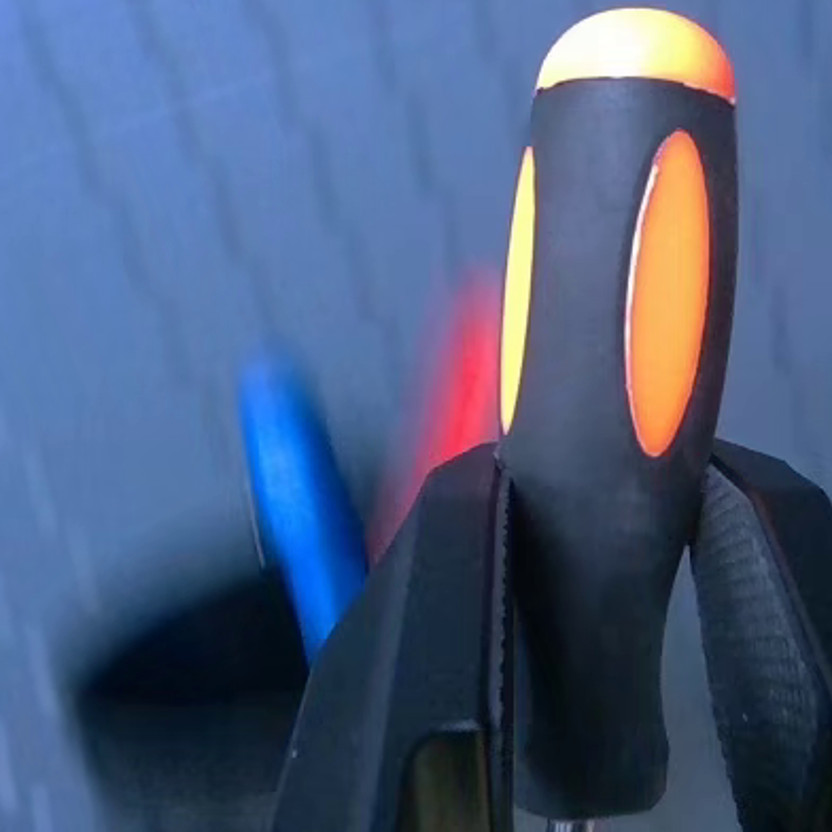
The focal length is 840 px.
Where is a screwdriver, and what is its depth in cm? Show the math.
Location: (622, 251)
Edges: (499, 441), (708, 460)
Size in the image = √((708 − 499)² + (460 − 441)²) = 210 px
Physical size ≈ 2.2 cm
Distance = focal length × physical size ÷ size in the image = 840 × 2.2 ÷ 210 = 8.8 cm
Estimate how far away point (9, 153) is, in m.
0.21
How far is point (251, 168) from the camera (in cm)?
22.1
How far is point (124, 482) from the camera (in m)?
0.25
